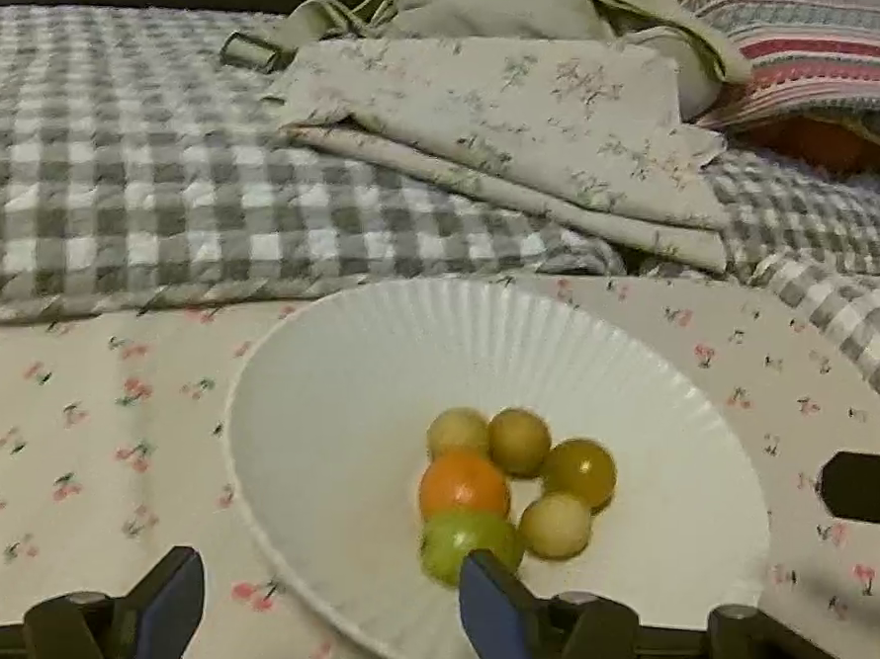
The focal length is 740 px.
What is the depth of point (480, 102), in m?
0.52
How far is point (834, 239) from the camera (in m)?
0.51
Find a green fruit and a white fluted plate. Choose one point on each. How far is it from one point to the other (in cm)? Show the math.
Green fruit: at (454, 527), depth: about 24.1 cm
White fluted plate: at (333, 401), depth: about 29.6 cm
Difference across the image: about 5.8 cm
Depth difference = 29.6 - 24.1 = 5.5 cm
Straight-line distance = sqrt(difference across the image^2 + depth difference^2) = sqrt(5.8^2 + 5.5^2) = 8.0 cm
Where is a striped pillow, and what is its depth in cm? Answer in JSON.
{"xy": [795, 9], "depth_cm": 52.0}
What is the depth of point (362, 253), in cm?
38.1
